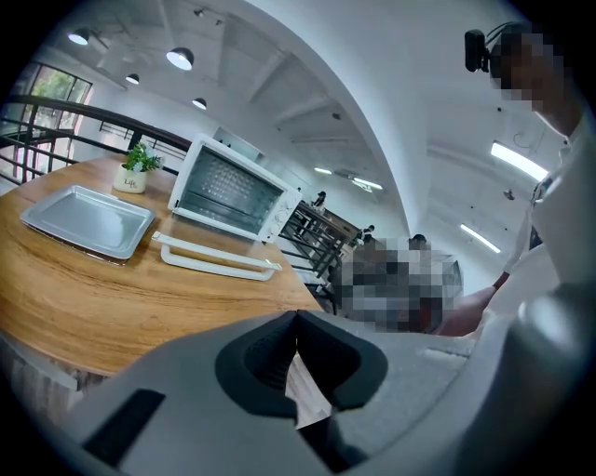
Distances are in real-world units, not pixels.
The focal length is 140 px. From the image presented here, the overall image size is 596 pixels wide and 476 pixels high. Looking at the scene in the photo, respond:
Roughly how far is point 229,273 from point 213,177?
33.9 centimetres

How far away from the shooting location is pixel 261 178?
467mm

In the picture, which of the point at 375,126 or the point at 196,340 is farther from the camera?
the point at 375,126

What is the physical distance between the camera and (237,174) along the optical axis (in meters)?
0.46

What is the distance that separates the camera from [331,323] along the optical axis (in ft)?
0.27

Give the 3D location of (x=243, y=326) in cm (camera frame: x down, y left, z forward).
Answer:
(5.3, 3.2, 7.4)

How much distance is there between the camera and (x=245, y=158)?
0.40m

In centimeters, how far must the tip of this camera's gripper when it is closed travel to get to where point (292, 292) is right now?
35.6

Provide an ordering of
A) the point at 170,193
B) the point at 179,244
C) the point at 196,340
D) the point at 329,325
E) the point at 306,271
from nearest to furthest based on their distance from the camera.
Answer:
the point at 196,340
the point at 329,325
the point at 179,244
the point at 170,193
the point at 306,271

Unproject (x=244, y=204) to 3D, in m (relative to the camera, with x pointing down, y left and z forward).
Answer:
(-0.139, 0.207, 0.530)

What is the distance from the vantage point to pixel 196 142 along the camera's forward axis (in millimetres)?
302

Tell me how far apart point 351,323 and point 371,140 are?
224.8 centimetres

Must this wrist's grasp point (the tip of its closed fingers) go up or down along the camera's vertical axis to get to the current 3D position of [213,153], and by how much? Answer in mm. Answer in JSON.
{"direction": "up", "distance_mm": 330}

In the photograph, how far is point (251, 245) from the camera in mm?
545

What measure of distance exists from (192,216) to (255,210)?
243mm

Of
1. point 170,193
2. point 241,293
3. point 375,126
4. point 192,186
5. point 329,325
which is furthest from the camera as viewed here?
point 375,126

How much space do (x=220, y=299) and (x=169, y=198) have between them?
1.615 ft

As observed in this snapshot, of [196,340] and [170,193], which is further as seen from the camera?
[170,193]

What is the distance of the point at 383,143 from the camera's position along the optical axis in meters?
1.52

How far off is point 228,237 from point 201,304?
0.988ft

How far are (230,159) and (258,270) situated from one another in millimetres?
364

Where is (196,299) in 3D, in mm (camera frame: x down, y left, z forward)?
(118, 196, 229)

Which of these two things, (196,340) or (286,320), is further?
(286,320)

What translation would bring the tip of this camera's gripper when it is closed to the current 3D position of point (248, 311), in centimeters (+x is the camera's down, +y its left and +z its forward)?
(10.8, 11.6, 17.6)

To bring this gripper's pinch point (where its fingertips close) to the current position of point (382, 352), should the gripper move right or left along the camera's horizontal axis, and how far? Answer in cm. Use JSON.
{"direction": "right", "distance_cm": 3.1}

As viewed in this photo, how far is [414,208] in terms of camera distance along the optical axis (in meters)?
3.03

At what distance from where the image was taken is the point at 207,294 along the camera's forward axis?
10.11 inches
